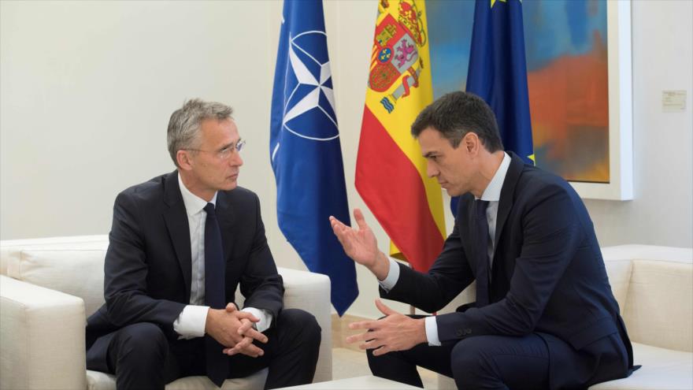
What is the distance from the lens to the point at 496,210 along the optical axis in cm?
277

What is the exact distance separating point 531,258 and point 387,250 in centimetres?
247

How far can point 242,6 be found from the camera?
5172 mm

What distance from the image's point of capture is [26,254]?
3135mm

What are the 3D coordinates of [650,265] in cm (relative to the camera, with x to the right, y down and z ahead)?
(113, 26, 325)

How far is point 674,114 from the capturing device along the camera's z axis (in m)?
3.69

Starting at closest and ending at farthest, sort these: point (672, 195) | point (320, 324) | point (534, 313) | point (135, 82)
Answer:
point (534, 313) → point (320, 324) → point (672, 195) → point (135, 82)

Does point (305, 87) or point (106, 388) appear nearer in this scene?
point (106, 388)

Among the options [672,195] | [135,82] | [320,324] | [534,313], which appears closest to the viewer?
[534,313]

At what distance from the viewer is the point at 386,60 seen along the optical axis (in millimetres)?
3664

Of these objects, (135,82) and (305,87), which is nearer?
(305,87)

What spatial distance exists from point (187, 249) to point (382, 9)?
1.44m

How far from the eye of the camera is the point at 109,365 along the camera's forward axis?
2830 mm

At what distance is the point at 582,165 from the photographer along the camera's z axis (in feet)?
13.1

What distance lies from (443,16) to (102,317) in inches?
102

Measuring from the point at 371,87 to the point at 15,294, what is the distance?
1.69 m

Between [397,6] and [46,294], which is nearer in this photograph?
[46,294]

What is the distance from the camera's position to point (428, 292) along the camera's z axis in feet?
9.70

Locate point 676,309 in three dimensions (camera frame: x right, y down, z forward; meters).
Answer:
(1.19, 0.41, 3.15)

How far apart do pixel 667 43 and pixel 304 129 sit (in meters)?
1.59

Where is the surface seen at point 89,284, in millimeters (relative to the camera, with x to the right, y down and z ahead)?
(-924, 320, 3145)

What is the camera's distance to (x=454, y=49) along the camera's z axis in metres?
4.64

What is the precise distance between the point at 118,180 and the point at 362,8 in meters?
1.69
